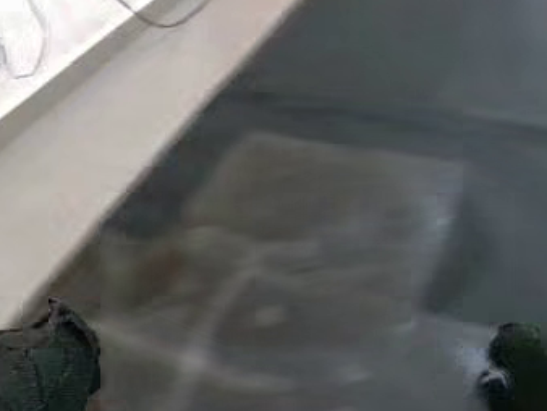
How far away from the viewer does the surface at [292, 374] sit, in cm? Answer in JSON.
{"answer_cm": 11.5}

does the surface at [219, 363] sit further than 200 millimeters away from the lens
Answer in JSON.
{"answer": false}

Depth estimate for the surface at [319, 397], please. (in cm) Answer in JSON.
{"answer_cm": 11.0}

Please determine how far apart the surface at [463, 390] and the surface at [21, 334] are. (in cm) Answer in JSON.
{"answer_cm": 7.0}

